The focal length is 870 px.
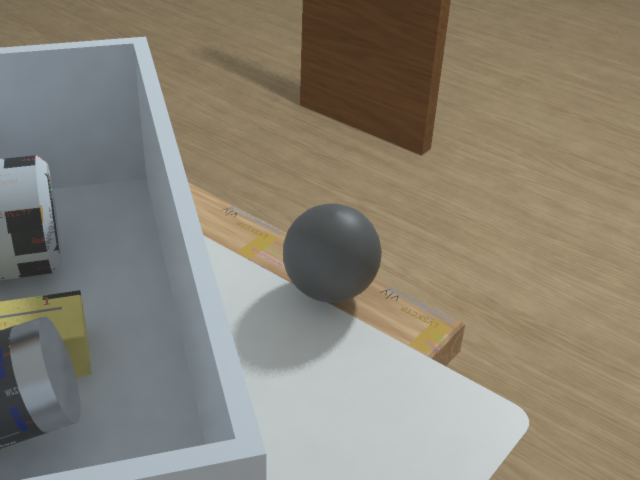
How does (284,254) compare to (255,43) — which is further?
(255,43)

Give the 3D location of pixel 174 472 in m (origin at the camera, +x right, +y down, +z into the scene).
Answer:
(-0.055, 0.088, 0.329)

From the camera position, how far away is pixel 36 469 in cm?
46.9

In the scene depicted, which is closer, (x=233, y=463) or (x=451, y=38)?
(x=233, y=463)

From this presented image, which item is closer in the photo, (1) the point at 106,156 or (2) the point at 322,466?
(2) the point at 322,466

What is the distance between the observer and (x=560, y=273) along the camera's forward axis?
182.7 centimetres

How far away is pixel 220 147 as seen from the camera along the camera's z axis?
2185 mm

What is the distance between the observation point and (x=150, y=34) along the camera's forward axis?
2.716m

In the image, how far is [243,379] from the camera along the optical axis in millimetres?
368

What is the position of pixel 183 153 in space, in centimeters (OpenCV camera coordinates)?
(-34.0, -21.5, 215.5)

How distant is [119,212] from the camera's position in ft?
2.174

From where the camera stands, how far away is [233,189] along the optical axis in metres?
2.035

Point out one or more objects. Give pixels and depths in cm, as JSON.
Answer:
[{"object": "ball", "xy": [332, 253], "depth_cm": 54.9}]

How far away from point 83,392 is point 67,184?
226mm

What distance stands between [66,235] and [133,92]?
0.390ft

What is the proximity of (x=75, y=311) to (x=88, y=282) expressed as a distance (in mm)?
74

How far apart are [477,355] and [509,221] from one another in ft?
1.506

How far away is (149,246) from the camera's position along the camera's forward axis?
0.630m
